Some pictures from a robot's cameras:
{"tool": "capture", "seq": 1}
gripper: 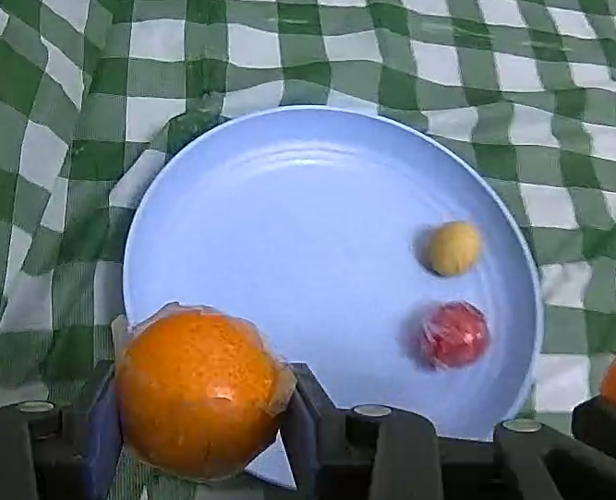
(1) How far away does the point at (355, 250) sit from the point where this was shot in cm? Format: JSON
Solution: {"answer_cm": 34.6}
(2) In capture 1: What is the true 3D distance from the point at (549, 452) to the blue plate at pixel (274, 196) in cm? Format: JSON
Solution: {"answer_cm": 26.5}
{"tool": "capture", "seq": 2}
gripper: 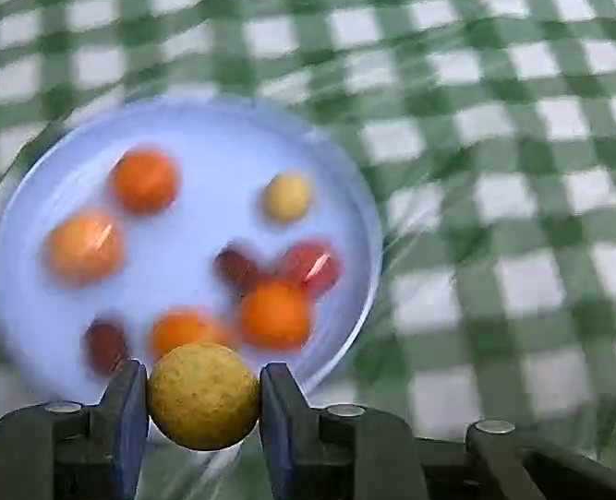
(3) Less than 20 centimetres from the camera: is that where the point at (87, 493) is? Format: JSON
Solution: {"answer": true}
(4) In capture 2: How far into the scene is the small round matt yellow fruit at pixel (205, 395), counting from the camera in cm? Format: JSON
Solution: {"answer_cm": 13.0}
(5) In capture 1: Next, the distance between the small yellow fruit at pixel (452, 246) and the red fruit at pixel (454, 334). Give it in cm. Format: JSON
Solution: {"answer_cm": 5.1}
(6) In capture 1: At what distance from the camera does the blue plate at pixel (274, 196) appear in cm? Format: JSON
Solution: {"answer_cm": 34.7}
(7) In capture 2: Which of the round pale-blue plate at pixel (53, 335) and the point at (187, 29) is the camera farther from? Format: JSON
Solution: {"answer": "point at (187, 29)"}
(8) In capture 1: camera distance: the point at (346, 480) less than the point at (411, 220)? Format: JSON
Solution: {"answer": true}
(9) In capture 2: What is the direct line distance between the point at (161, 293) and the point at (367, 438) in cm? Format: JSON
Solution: {"answer_cm": 26.8}
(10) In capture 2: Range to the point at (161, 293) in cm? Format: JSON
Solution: {"answer_cm": 35.2}
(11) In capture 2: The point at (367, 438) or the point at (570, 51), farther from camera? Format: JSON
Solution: {"answer": "point at (570, 51)"}
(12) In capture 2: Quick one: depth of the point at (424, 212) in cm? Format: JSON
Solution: {"answer_cm": 38.9}
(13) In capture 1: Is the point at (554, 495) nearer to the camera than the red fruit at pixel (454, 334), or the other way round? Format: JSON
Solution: {"answer": "point at (554, 495)"}
